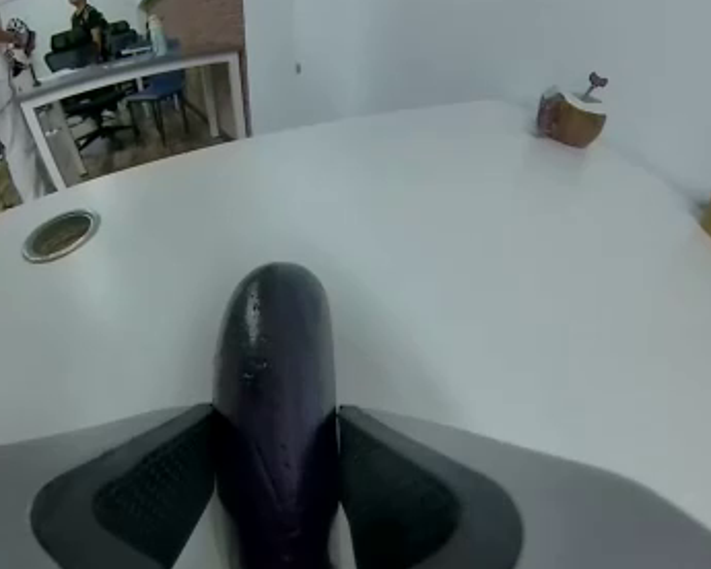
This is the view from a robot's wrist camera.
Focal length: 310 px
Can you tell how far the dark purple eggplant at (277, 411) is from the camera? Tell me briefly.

The camera sees the dark purple eggplant at (277, 411) at a depth of 9.7cm.

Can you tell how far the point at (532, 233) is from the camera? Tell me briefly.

The camera sees the point at (532, 233) at a depth of 24.2cm.

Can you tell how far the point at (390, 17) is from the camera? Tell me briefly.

The camera sees the point at (390, 17) at a depth of 66.0cm.

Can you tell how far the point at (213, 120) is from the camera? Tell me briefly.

The camera sees the point at (213, 120) at a depth of 226.5cm.

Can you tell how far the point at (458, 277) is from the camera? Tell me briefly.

The camera sees the point at (458, 277) at a depth of 19.6cm.

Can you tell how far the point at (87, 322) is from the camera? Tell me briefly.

The camera sees the point at (87, 322) at a depth of 13.2cm.

